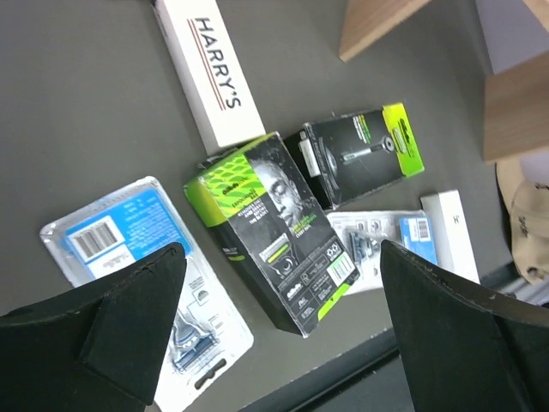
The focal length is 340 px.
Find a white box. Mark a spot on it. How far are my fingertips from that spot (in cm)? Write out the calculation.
Where the fingertips would meet: at (281, 249), depth ≈ 14.9 cm
White box: at (227, 119), depth ≈ 33.4 cm
Ahead = object depth - fingertip depth = 33.4 - 14.9 = 18.5 cm
Right of the fingertips ≈ -5.2 cm
Down from the fingertips ≈ -10.6 cm
Total distance = sqrt(ahead^2 + right^2 + down^2) = sqrt(18.5^2 + (-5.2)^2 + (-10.6)^2) = 21.9 cm
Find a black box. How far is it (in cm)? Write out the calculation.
Pixel: (254, 199)
Edge pixels: (226, 157), (328, 310)
Apparent size = sqrt((328 - 226)^2 + (310 - 157)^2) = 184 px
Real size ≈ 18.1 cm
Distance = focal length * real size / apparent size = 340 * 18.1 / 184 = 33.4 cm
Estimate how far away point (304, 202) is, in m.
0.343
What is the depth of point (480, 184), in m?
0.637
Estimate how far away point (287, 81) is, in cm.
42.4
